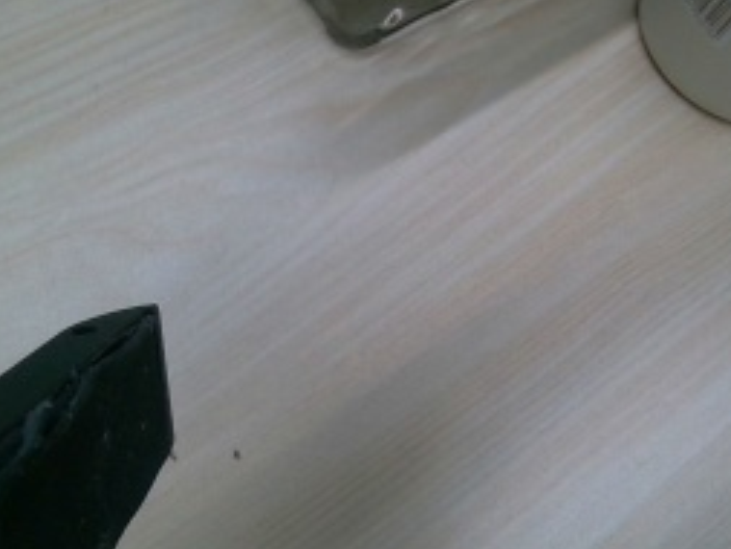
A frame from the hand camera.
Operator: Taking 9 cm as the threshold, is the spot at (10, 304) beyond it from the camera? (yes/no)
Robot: yes
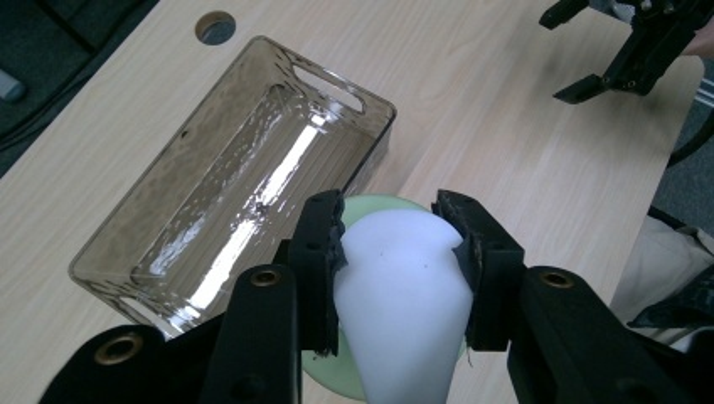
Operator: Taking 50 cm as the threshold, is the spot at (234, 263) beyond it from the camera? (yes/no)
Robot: no
